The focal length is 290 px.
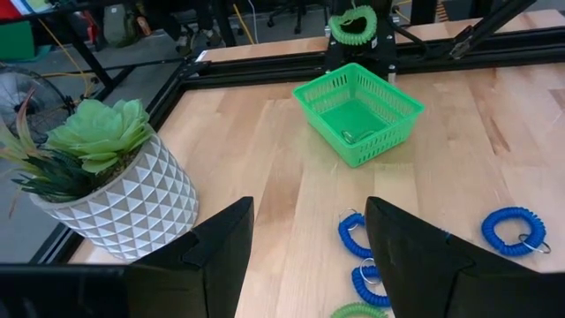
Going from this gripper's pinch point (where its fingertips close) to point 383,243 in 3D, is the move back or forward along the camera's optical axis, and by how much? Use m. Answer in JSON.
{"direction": "back", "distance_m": 0.020}

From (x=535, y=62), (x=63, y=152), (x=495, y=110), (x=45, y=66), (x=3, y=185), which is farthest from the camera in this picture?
(x=45, y=66)

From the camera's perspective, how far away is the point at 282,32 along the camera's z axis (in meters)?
2.700

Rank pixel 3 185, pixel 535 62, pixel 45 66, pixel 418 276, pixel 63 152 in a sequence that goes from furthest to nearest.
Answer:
pixel 45 66 → pixel 3 185 → pixel 535 62 → pixel 63 152 → pixel 418 276

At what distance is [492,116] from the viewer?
0.383m

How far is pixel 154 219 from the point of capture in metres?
0.309

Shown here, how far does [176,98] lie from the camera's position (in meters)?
0.586

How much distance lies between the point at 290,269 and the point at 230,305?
238 millimetres

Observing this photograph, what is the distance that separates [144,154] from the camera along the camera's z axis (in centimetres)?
28.6

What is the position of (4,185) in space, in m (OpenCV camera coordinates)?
(-2.013, 0.174, 2.036)

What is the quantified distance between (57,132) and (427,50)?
0.520 metres

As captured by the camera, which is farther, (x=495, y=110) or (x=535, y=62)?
(x=535, y=62)

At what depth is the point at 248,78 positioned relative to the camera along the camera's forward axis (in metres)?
0.565

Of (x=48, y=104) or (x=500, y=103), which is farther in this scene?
(x=48, y=104)

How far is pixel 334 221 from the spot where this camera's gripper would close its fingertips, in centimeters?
23.0

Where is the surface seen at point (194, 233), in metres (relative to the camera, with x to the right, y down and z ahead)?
(-0.023, 0.018, 0.073)

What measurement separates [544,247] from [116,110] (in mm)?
439

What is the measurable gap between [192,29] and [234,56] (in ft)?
8.323

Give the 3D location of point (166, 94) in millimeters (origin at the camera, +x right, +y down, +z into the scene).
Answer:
(-242, -136, 582)

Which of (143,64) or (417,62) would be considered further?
(143,64)

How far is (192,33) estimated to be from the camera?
2.802m

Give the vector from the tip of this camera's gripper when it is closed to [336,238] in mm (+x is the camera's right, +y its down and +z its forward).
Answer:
(47, 65, 205)

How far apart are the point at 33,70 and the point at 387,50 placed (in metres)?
4.584

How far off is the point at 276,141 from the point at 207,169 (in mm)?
113

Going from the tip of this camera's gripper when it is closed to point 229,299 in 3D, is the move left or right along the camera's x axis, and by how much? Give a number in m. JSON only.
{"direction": "left", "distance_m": 0.025}

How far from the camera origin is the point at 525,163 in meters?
0.326

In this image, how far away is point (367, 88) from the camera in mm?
430
